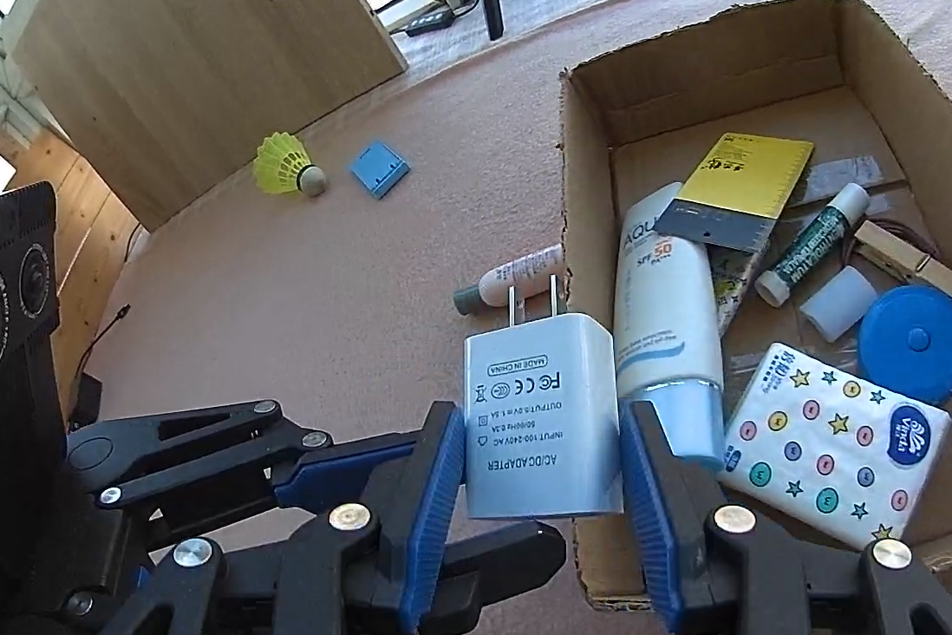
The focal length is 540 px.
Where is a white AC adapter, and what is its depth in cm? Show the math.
Location: (542, 379)
Edge pixels: (536, 319), (545, 517)
Span in pixels = sqrt((545 - 536)^2 + (517 - 319)^2) = 198 px
Actual span: about 4.5 cm
Depth = focal length * actual span / span in pixels = 540 * 4.5 / 198 = 12.3 cm
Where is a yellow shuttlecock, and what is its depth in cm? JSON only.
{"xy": [282, 160], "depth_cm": 45.8}
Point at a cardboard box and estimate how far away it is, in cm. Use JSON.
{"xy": [817, 69], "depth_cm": 25.6}
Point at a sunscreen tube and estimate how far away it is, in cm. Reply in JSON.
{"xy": [667, 348], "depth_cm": 18.3}
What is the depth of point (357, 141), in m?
0.484
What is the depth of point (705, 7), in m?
0.359
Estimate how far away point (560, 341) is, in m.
0.120
